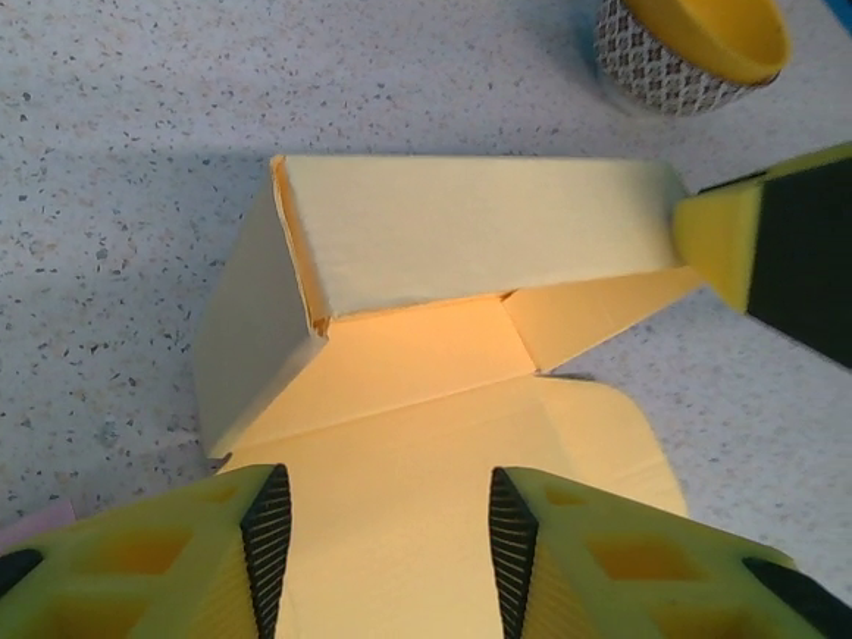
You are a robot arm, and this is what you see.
Still short of the paper box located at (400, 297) after the jaws advance 2.4 cm straight ahead?
Answer: yep
alignment move for the paper box? (Unit: centimeters) Digits only. Use signs: + is right and down.
Answer: [+0.2, -1.5]
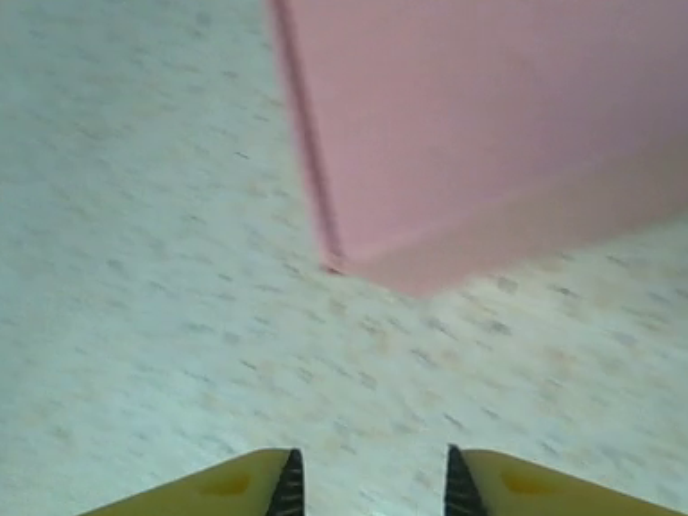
Still short of the pink paper box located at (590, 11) after the jaws advance 10 cm straight ahead?
Answer: nope
alignment move for the pink paper box? (Unit: centimeters) Digits only. Positive means right and down.
Answer: [+4.4, -4.8]
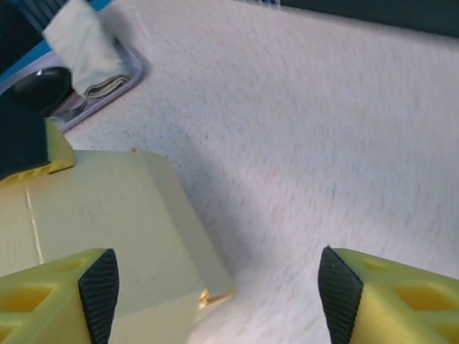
Still short of the box located at (121, 201) after the jaws advance 20 cm straight ahead?
Answer: nope
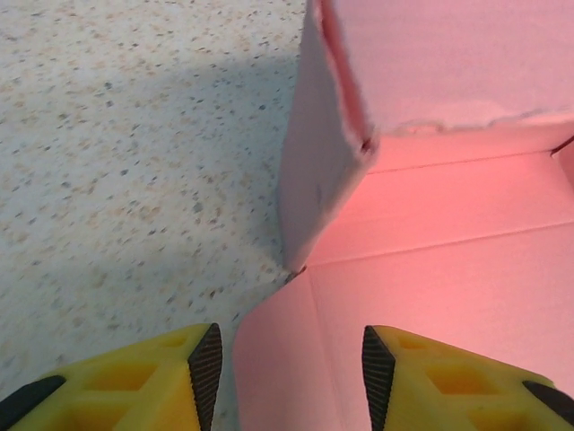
Still short of the paper box located at (427, 180) after the jaws advance 20 cm straight ahead?
Answer: nope
